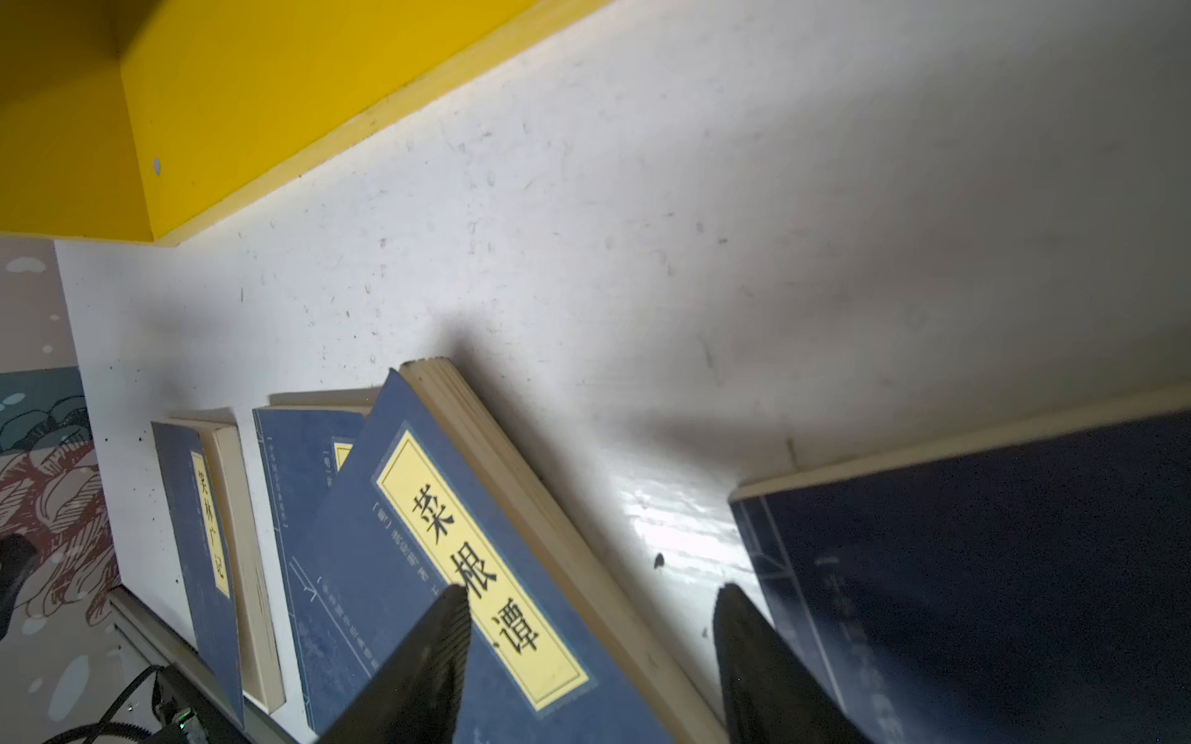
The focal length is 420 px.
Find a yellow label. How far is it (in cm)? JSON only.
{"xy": [543, 668], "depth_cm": 13.0}
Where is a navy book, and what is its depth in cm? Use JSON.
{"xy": [196, 520], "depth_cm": 29.7}
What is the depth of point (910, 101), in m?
0.08
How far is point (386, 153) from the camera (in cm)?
16.4
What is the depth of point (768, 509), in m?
0.10
